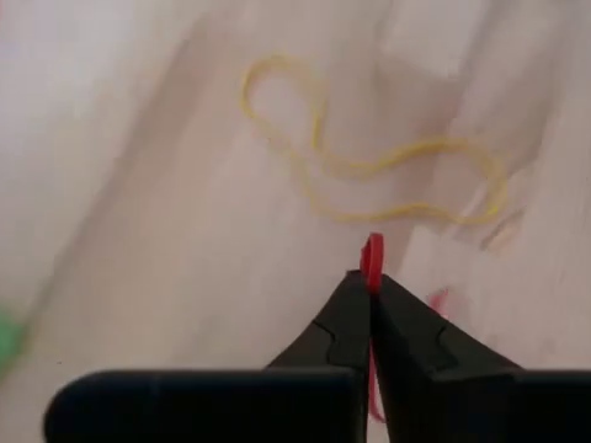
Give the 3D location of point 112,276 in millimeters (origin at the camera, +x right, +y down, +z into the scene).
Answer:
(-79, 24, 181)

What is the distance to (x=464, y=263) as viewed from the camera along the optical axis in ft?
0.566

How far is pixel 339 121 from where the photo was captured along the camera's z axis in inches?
7.63

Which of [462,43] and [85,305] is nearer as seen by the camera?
[85,305]

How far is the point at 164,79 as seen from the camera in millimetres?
205

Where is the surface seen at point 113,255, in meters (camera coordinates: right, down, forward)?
(-0.080, 0.015, 0.184)

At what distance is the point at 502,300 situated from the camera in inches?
6.59

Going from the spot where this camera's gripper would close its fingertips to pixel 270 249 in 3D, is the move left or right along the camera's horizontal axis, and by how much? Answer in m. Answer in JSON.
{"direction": "left", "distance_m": 0.031}

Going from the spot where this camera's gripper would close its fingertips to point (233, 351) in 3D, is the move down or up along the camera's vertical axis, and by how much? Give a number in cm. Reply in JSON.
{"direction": "down", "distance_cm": 3.5}

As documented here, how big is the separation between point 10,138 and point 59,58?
0.047 metres

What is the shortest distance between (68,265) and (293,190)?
10.4cm

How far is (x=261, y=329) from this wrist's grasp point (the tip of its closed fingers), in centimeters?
7.7

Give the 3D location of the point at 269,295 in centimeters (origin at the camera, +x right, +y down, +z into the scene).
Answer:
(-1.1, 3.2, 17.5)

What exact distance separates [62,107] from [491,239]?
214mm

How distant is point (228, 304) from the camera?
0.574ft

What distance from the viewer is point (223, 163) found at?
0.192 metres

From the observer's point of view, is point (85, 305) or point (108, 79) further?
point (108, 79)

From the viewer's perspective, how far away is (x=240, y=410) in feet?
0.118

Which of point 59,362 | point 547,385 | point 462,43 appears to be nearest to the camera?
point 547,385

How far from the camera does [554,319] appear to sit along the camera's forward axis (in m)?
0.164

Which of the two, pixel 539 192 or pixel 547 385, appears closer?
pixel 547 385

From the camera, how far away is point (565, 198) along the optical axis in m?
0.177

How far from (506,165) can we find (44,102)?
226 mm

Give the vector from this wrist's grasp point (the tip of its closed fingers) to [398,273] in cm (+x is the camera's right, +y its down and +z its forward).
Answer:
(2.5, 0.3, 6.6)

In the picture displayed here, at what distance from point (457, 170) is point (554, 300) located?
0.073 metres

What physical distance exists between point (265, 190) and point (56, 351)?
0.364 feet

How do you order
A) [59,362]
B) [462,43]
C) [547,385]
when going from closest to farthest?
[547,385] < [59,362] < [462,43]
